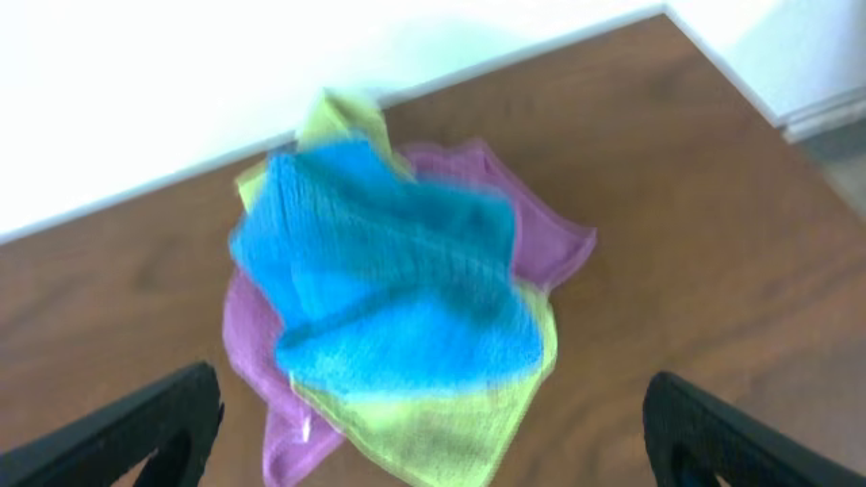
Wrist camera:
Prompt: What distance lies between the fuzzy blue cloth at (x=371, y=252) and the tips of the gripper (centimeters)? A rough figure will do.
Response: 13 cm

